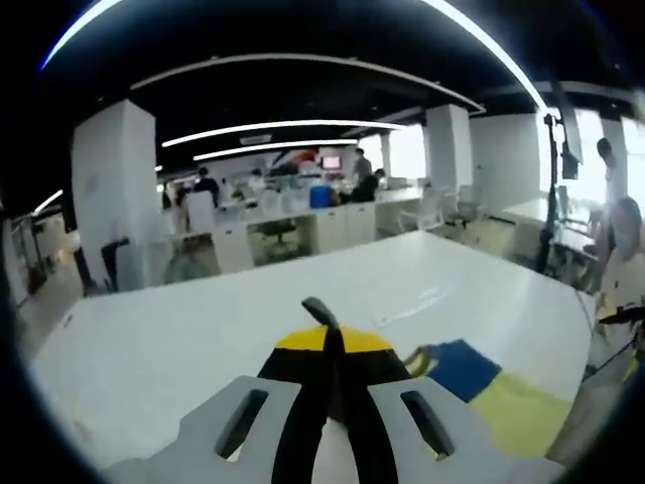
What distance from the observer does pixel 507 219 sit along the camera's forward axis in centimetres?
364.0

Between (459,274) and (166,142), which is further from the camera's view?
(166,142)

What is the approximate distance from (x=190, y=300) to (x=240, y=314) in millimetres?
271

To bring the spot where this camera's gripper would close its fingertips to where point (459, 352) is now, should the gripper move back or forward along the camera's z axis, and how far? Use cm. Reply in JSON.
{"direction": "forward", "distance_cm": 26.0}

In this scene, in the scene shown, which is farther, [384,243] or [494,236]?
[494,236]

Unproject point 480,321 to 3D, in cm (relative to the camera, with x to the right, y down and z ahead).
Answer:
(42.8, 24.3, 46.9)

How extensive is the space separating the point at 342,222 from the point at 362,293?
6.068ft

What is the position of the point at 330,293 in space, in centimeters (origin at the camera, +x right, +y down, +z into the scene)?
(-0.4, 20.1, 73.4)

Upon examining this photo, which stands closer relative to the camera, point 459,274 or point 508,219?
point 459,274

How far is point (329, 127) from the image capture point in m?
5.974

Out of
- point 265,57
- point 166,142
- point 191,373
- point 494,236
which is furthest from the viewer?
point 166,142

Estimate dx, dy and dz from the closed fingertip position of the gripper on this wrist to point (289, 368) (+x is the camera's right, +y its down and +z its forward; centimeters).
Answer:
(-1.4, 0.1, -5.3)

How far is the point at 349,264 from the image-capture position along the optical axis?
37.55 inches

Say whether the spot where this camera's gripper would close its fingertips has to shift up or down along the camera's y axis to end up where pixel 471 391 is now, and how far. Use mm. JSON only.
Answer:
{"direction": "down", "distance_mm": 258}

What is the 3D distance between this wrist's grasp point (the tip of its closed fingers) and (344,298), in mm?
596

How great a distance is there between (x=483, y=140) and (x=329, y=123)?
3.931 m

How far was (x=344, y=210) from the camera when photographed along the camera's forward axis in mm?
2508

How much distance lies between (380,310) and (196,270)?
235.3cm

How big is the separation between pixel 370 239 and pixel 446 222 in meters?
2.102

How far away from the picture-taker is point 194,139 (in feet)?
14.355

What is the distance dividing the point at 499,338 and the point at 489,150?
507.2cm

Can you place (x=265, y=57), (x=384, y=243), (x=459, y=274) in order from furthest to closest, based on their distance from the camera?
(x=265, y=57) > (x=384, y=243) > (x=459, y=274)

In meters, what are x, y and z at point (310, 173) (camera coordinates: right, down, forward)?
(-0.593, -1.823, 6.031)

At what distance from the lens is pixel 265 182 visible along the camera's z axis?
5.800 m

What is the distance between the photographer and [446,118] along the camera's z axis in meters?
3.424

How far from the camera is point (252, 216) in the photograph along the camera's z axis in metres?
2.394

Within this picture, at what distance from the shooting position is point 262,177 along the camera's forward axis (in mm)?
5753
